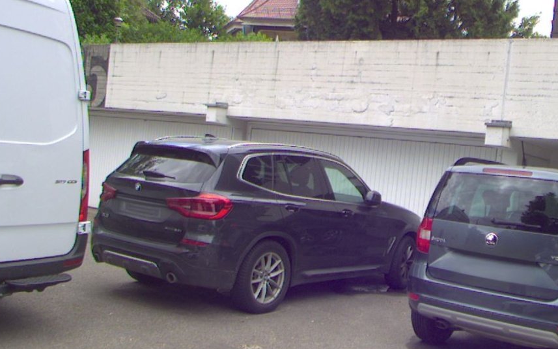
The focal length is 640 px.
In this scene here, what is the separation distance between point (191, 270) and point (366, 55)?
5.54 m

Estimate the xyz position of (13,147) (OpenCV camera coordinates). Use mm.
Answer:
(-1863, -177, 4906)

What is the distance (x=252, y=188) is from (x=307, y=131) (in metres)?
5.51

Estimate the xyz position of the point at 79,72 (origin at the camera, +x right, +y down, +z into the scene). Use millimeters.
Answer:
(-1541, -766, 5374)

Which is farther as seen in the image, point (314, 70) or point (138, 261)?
point (314, 70)

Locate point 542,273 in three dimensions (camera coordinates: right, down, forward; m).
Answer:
(1.96, 0.71, 4.56)

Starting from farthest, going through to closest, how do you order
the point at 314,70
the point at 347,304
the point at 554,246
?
the point at 314,70
the point at 347,304
the point at 554,246

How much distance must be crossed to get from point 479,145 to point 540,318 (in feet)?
17.8

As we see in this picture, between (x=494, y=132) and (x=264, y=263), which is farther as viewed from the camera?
(x=494, y=132)

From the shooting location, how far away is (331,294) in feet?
25.6

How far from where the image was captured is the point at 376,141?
1070 centimetres

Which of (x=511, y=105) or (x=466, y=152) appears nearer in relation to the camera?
(x=511, y=105)

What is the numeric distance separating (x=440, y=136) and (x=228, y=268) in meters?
5.21

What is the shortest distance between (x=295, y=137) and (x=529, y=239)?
745cm

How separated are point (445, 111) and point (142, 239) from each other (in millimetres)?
5034

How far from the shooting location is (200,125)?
1332 cm

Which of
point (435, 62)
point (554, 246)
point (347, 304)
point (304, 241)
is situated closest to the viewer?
point (554, 246)

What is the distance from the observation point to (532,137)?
27.8 feet

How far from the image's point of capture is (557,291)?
4499 mm

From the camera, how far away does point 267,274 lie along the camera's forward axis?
20.9 feet

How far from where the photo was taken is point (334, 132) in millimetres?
11252

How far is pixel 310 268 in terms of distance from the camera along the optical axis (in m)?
6.96

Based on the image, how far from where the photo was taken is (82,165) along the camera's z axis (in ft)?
17.6
